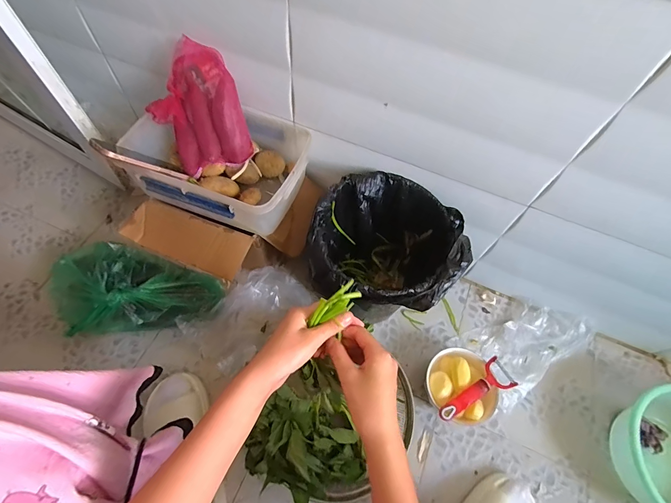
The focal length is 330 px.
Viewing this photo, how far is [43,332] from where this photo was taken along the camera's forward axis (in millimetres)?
712

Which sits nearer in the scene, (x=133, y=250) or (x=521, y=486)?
(x=521, y=486)

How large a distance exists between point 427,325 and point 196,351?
513mm

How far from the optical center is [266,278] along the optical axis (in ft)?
2.45

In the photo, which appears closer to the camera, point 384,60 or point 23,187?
point 384,60

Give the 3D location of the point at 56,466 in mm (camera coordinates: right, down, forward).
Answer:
(-239, 184, 283)

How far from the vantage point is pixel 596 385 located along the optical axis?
74.4 cm

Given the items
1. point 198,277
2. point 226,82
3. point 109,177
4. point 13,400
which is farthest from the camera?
point 109,177

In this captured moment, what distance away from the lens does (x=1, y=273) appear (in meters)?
0.77

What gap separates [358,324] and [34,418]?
0.32 metres

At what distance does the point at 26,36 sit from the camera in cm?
55.4

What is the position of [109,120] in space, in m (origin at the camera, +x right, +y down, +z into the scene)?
(-0.592, -0.344, 0.869)

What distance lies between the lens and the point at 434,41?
62.5cm

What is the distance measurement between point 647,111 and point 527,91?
29.2 centimetres

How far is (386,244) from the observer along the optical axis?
73.6cm

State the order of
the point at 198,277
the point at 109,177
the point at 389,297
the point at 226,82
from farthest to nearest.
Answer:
1. the point at 109,177
2. the point at 198,277
3. the point at 226,82
4. the point at 389,297

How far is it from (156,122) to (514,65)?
2.232 feet

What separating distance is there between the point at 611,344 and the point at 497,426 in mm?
378

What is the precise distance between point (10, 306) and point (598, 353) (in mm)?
1336

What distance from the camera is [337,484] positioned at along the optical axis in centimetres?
57.8

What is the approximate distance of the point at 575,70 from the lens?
0.59 m

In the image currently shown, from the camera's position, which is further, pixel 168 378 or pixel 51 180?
pixel 51 180

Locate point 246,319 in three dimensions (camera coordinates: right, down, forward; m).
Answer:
(-0.197, 0.152, 0.738)
